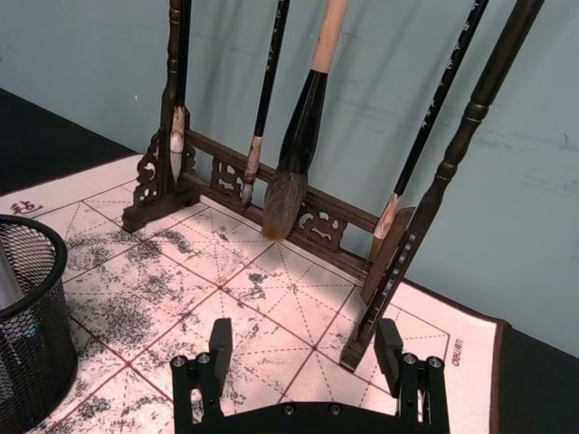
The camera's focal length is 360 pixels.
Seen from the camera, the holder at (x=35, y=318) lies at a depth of 175 mm.
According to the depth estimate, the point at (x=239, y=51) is 397 mm from the camera.
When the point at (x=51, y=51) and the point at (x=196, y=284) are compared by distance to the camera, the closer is the point at (x=196, y=284).
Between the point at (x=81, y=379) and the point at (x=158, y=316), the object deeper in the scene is the point at (x=158, y=316).
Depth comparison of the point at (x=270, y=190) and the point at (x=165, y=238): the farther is the point at (x=165, y=238).
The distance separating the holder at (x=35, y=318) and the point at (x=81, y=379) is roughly 80 mm.
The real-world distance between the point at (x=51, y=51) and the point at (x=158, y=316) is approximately 475 mm.
